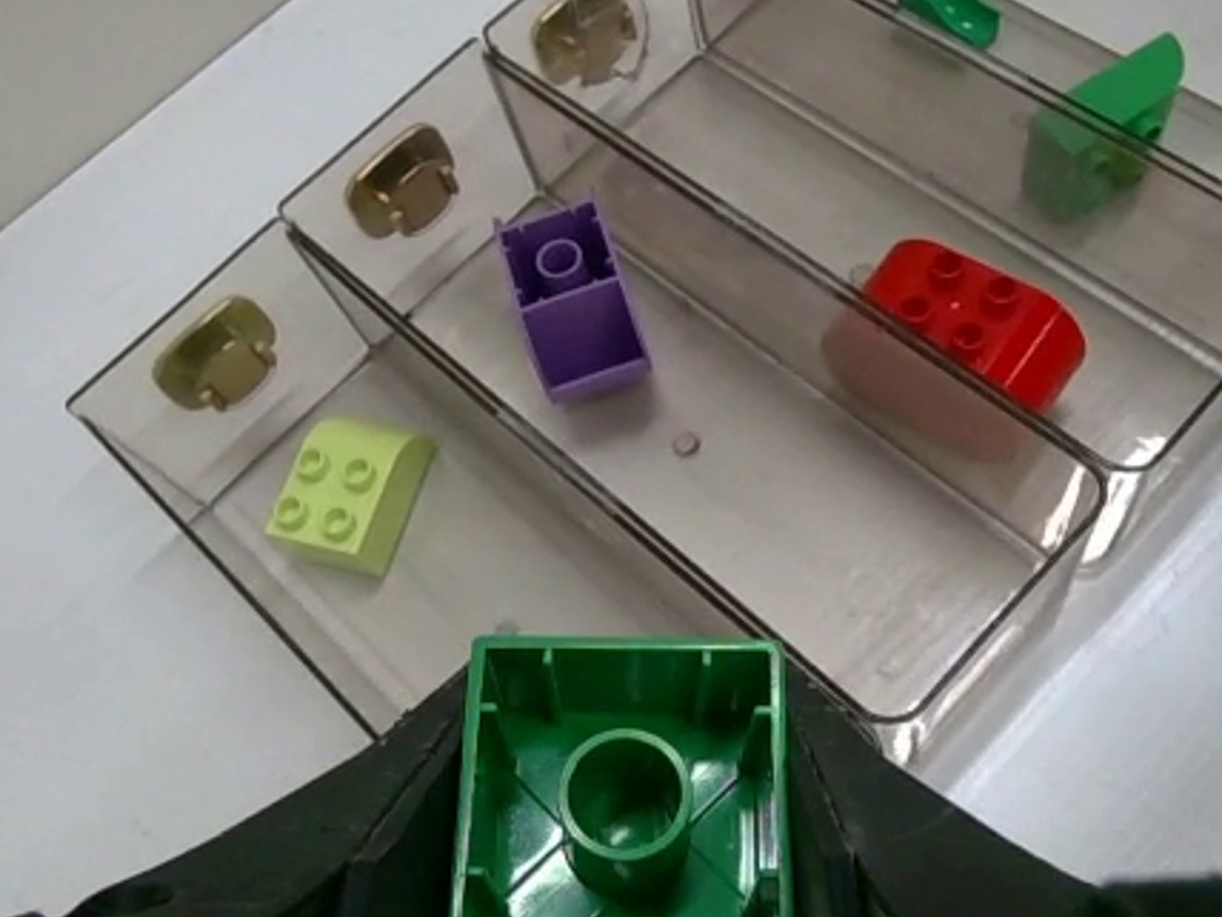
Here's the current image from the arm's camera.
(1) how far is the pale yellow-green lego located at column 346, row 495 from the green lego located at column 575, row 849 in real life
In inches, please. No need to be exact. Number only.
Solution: 9
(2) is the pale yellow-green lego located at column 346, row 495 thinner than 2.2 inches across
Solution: yes
